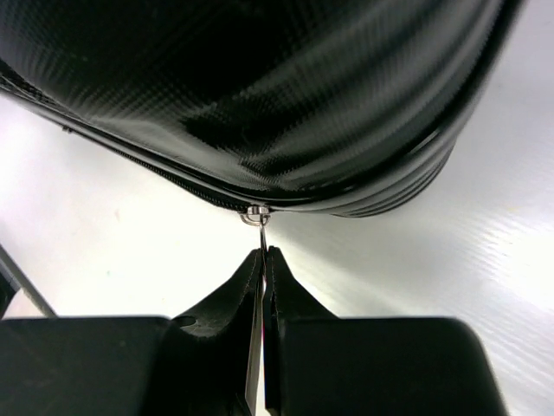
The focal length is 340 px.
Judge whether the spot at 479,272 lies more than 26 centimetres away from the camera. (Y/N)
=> N
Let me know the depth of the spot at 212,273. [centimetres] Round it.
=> 27 centimetres
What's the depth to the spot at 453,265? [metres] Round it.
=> 0.21 metres
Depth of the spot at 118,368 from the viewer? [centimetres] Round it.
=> 3 centimetres
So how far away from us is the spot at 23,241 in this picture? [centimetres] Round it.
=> 37 centimetres
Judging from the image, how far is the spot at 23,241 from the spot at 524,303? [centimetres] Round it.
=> 45 centimetres
